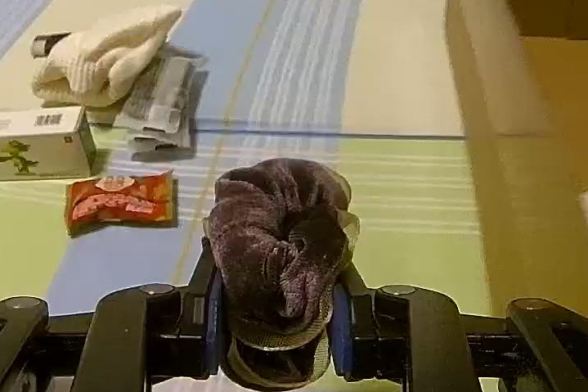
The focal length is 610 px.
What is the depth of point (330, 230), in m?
0.13
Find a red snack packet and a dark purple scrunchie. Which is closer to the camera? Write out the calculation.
Red snack packet: at (121, 198), depth ≈ 34.9 cm
Dark purple scrunchie: at (285, 231), depth ≈ 13.2 cm
Compare the depths: 13.2 < 34.9
Closer: dark purple scrunchie
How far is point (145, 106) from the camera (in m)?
0.40
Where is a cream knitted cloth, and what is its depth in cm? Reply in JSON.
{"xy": [109, 59], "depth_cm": 40.6}
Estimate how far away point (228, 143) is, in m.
0.40
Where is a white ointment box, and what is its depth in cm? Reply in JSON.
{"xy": [6, 153], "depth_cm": 37.3}
